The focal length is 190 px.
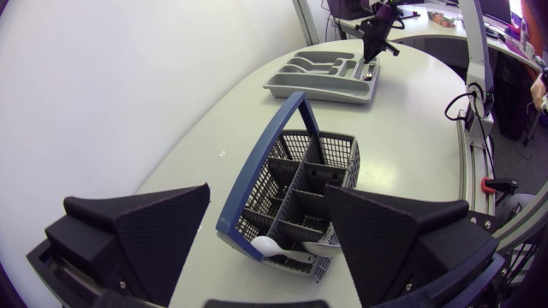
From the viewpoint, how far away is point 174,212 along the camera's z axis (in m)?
0.067

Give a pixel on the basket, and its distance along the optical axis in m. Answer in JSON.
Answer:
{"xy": [299, 185], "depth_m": 0.289}

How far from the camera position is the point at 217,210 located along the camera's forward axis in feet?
1.410

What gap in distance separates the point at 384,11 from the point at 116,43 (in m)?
0.829

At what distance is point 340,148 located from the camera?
32.2cm

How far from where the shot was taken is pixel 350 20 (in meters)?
1.075

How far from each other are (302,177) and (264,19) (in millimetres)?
990

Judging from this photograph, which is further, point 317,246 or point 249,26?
point 249,26

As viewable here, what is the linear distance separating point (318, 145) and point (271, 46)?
895 millimetres

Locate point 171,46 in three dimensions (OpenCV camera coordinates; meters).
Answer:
(-0.362, -0.357, 0.621)

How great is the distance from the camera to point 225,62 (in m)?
0.834

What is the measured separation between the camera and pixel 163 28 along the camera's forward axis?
1.874 feet

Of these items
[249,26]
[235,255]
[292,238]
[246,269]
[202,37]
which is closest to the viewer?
[292,238]

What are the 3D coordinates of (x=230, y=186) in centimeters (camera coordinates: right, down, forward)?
(-8.8, 11.6, 47.1)

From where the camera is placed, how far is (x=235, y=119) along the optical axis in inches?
26.48

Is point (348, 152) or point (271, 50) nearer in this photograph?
point (348, 152)

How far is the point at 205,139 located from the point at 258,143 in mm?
501

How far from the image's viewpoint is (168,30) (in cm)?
58.7
